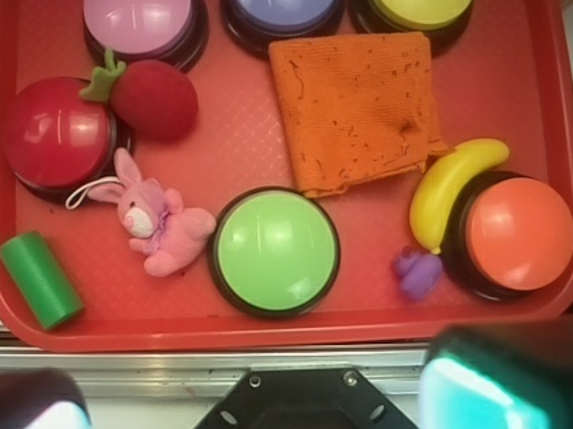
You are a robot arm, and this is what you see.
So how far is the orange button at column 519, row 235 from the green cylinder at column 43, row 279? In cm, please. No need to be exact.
31

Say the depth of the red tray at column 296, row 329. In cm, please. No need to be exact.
29

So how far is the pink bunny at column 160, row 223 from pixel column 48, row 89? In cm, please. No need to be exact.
12

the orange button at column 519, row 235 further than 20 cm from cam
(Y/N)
Y.

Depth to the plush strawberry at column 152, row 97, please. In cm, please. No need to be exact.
28

